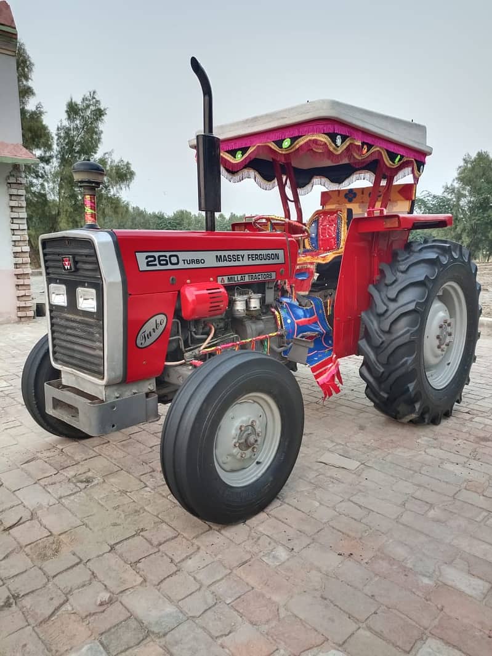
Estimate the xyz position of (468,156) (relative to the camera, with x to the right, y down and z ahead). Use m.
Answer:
(12.75, -9.84, 26.67)

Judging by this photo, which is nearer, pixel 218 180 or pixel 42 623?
pixel 42 623

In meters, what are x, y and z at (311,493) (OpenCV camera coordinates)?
(0.39, 0.98, 2.75)

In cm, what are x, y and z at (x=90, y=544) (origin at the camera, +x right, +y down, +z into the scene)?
(-77, 108, 231)

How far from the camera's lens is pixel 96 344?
252 cm

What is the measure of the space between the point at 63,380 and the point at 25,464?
77 cm

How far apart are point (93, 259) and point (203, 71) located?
1174mm

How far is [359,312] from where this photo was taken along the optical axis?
12.2 feet

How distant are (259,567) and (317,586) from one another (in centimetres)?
28

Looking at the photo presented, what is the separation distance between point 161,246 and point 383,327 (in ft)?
5.76

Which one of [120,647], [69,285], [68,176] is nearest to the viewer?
[120,647]

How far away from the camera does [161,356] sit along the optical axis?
263 cm

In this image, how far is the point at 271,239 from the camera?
3.22 meters

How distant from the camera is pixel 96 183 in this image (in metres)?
2.74

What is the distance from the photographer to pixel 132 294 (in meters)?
2.43

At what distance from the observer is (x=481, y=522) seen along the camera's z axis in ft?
8.07

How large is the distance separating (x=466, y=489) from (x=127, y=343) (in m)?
2.16

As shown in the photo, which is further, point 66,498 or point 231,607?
point 66,498

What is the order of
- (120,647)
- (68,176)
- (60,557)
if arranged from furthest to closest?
(68,176), (60,557), (120,647)

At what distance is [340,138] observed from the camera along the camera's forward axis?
10.5 feet

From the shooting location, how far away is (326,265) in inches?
166

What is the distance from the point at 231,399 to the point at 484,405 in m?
2.89

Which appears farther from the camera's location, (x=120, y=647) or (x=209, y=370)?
(x=209, y=370)
